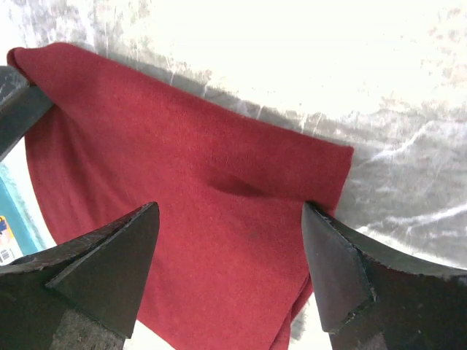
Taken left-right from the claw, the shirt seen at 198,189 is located 2cm left.
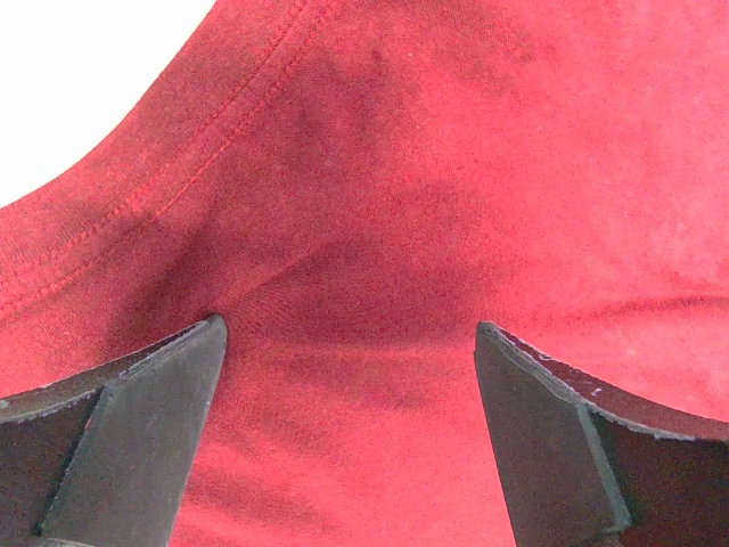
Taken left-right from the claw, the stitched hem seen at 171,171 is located 5cm left.
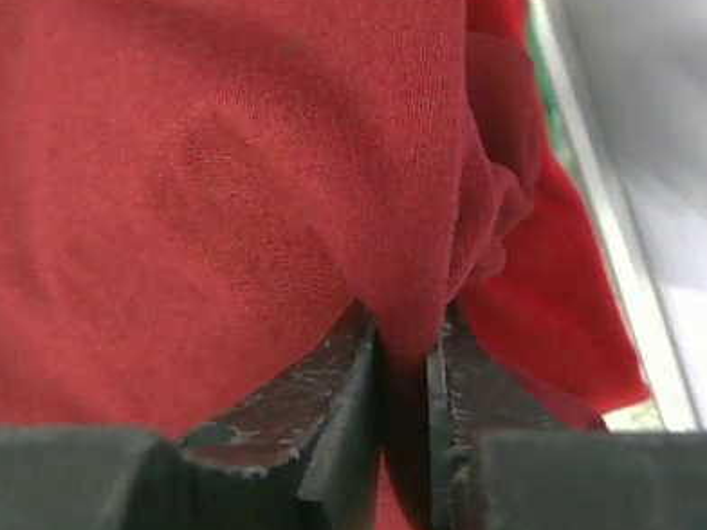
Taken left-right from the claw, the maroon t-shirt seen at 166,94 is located 5cm left.
